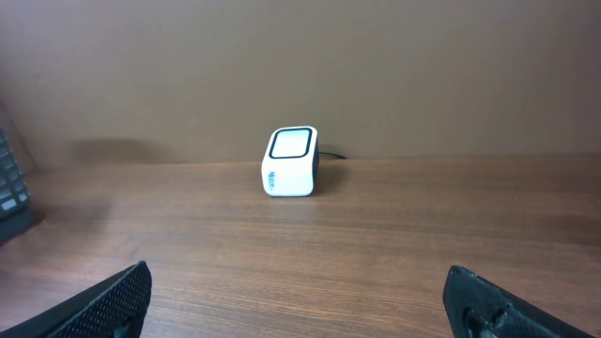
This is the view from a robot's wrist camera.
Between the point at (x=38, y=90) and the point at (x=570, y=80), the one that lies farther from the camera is the point at (x=38, y=90).
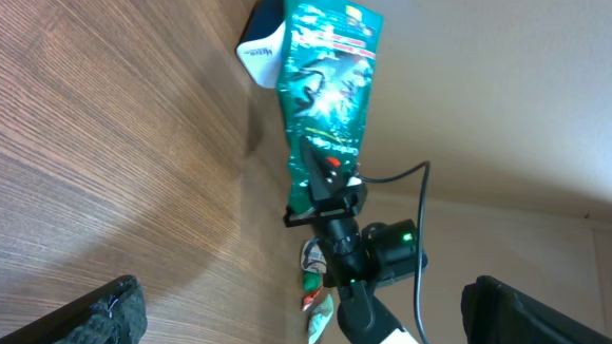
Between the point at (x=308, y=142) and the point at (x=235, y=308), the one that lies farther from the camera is the point at (x=235, y=308).
